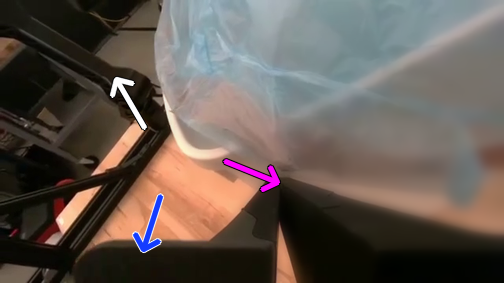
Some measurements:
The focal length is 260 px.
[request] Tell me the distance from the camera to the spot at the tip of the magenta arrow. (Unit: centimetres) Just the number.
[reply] 9.8
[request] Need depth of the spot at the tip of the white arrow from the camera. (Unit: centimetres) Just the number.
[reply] 50.8
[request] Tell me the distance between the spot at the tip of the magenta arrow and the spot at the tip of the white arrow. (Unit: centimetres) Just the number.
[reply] 52.0
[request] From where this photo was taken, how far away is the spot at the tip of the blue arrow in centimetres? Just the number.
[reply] 3.6
